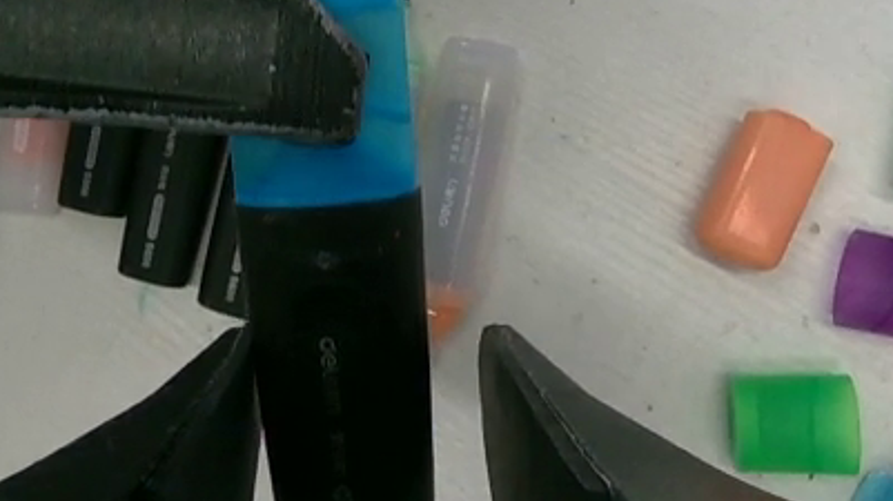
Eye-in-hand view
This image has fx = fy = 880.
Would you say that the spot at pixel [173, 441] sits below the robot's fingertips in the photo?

yes

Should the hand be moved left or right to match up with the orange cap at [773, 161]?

right

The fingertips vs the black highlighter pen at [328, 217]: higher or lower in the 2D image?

lower

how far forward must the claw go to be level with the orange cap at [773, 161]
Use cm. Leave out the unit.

7.4

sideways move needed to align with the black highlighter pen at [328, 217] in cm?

left 0.6

